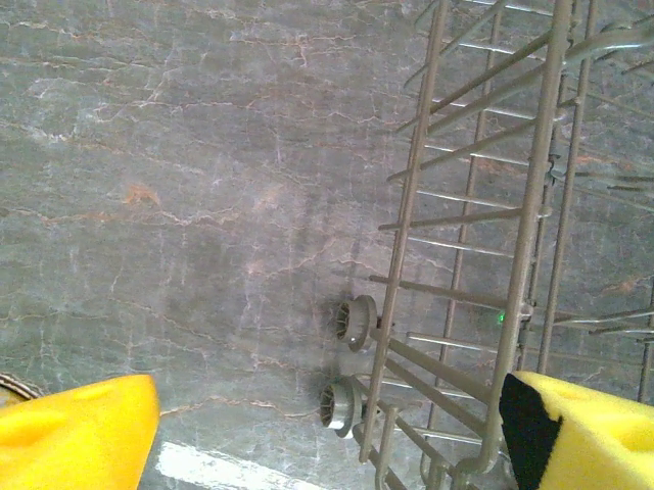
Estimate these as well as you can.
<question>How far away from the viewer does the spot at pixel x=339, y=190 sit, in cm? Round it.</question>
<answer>27 cm</answer>
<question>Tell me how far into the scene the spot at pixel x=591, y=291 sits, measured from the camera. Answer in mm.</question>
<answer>322 mm</answer>
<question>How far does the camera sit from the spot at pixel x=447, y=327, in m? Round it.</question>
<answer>0.29 m</answer>
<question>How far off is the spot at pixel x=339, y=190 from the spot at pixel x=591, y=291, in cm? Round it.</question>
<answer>22 cm</answer>
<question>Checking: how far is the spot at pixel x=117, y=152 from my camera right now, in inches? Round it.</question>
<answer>9 in</answer>
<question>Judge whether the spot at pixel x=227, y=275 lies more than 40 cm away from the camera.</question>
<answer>no</answer>
